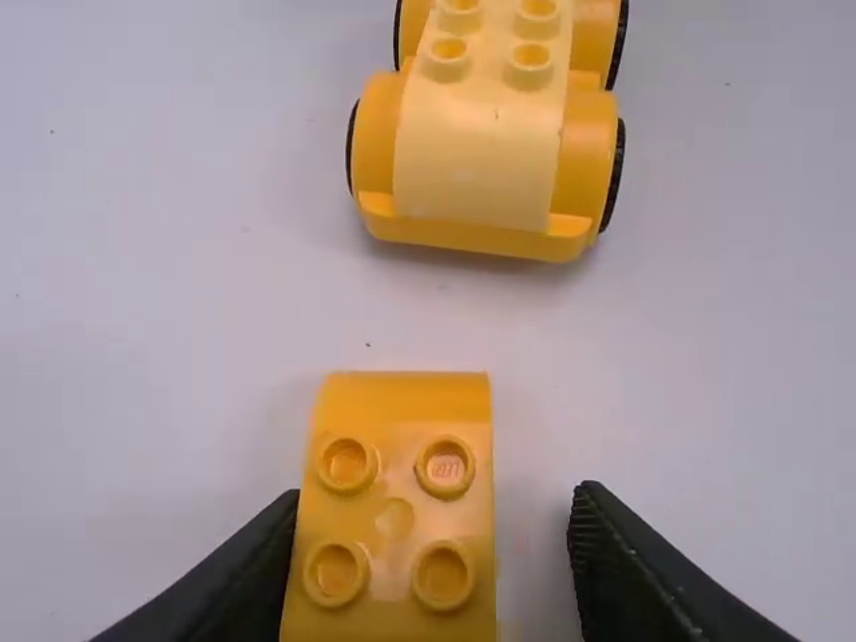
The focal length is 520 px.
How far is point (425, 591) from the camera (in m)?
0.077
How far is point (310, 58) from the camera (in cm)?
17.1
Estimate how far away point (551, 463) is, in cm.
10.8
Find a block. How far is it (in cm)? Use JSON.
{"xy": [395, 537], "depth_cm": 8.1}
